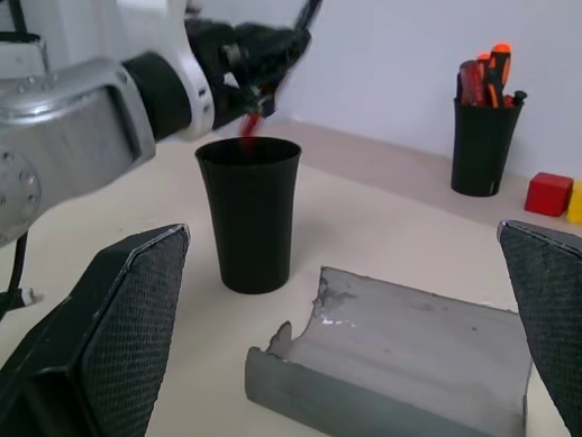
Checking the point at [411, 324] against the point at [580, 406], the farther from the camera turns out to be the point at [411, 324].
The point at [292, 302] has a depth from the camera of 35.0 cm.
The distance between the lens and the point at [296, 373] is 23.7 cm.
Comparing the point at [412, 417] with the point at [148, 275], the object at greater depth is the point at [412, 417].
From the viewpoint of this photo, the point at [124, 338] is 6.8 cm away.
